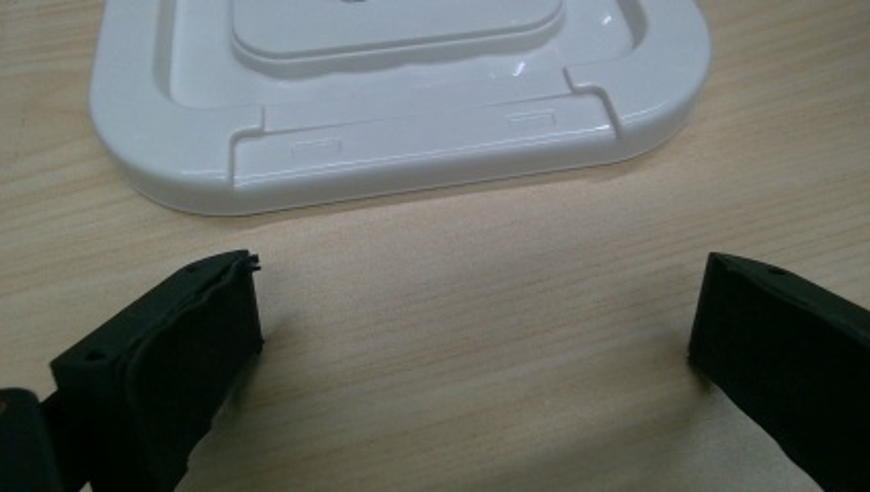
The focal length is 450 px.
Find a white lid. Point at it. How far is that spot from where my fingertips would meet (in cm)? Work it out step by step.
Where the fingertips would meet: pixel (473, 275), depth ≈ 11.4 cm
White lid: pixel (275, 103), depth ≈ 11.6 cm
Forward = object depth - fingertip depth = 11.6 - 11.4 = 0.2 cm
Right of the fingertips ≈ -5.1 cm
Down from the fingertips ≈ -4.5 cm
Straight-line distance = √(forward² + right² + down²) = √(0.2² + (-5.1)² + (-4.5)²) = 6.8 cm
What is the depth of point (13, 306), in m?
0.104
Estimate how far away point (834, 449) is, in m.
0.062
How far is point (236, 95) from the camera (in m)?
0.124
